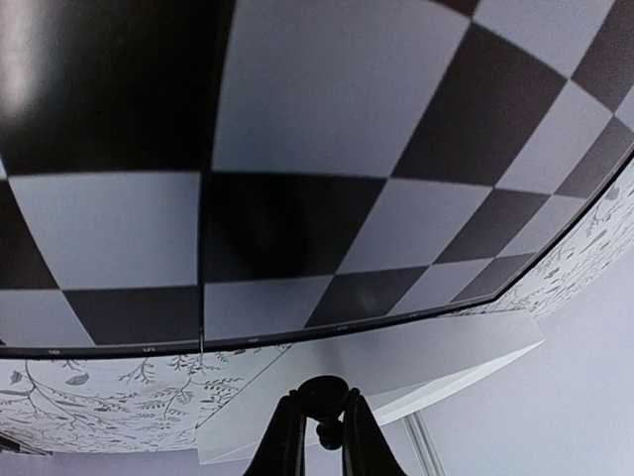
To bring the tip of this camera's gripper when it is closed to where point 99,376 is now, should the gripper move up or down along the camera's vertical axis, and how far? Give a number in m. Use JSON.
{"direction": "down", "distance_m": 0.019}

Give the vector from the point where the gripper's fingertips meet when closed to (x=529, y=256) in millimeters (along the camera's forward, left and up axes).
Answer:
(27, -85, 44)

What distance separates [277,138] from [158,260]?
34mm

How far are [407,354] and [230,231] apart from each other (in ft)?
0.438

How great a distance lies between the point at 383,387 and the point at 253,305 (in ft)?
0.286

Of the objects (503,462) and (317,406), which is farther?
(503,462)

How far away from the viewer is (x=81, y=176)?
0.041 meters

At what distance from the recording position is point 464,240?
90mm

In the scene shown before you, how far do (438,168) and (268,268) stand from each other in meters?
0.041

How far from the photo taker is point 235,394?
21.0 centimetres

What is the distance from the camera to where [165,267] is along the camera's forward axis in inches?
2.45

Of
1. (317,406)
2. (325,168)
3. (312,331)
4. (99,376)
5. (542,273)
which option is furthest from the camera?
(542,273)

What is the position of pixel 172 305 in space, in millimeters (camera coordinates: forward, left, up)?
(74, 35, -17)

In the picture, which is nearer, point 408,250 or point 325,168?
point 325,168

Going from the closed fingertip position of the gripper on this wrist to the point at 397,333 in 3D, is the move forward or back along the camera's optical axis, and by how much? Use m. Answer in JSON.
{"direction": "forward", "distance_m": 0.075}

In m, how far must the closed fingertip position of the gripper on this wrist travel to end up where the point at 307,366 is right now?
0.059

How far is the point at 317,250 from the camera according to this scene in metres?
0.073

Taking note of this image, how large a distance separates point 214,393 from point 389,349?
12.0cm

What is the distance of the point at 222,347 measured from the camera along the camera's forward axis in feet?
0.332

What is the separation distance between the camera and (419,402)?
0.379 metres

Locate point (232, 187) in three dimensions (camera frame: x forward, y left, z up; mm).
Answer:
(52, 14, 8)

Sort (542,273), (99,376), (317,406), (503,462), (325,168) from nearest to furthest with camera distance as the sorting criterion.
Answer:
(325,168)
(317,406)
(99,376)
(542,273)
(503,462)

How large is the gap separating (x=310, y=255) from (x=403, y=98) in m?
0.039

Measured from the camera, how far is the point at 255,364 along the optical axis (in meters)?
0.170

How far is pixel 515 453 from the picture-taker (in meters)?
0.447

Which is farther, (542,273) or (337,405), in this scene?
(542,273)

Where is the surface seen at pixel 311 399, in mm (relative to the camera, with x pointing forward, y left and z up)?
(87, 2, -46)
